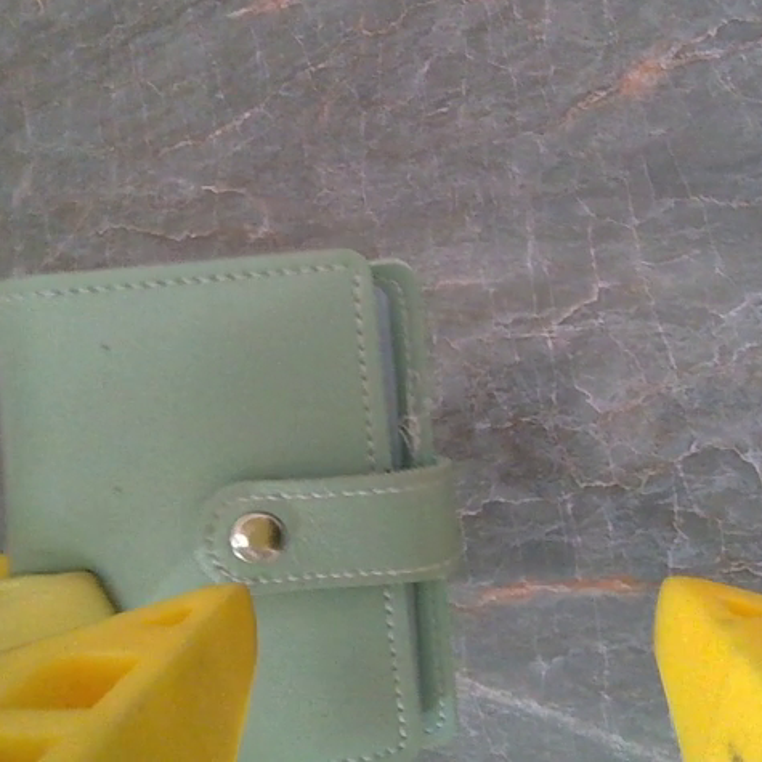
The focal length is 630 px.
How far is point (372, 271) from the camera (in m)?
0.117
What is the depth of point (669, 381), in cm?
19.9
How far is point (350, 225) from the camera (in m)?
0.246
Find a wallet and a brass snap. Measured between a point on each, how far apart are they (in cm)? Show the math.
Wallet: at (215, 421), depth ≈ 11.4 cm
Brass snap: at (259, 533), depth ≈ 11.3 cm
Offset in the image plane ≈ 2.2 cm
Depth offset = 11.4 - 11.3 = 0.1 cm
Total distance = sqrt(offset in the image plane^2 + depth offset^2) = sqrt(2.2^2 + 0.1^2) = 2.2 cm
